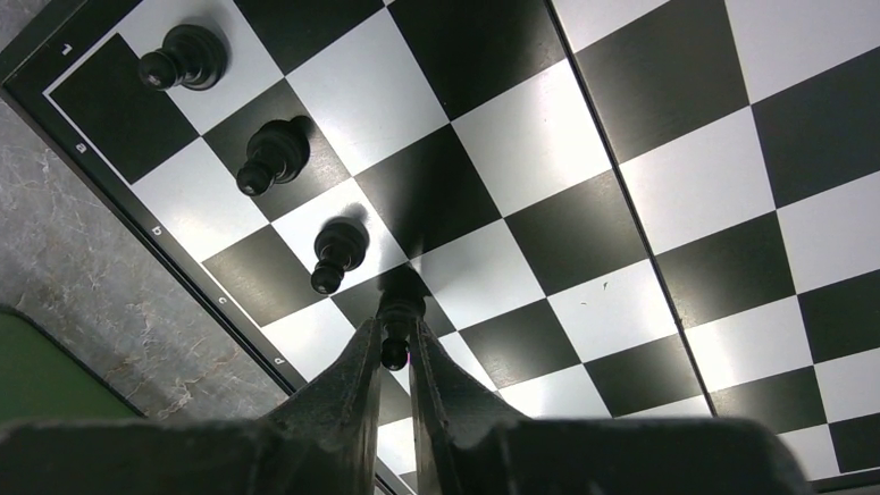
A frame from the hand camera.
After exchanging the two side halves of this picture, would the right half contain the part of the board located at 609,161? No.
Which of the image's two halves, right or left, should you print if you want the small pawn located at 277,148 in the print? Left.
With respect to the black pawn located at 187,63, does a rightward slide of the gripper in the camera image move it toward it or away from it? Away from it.
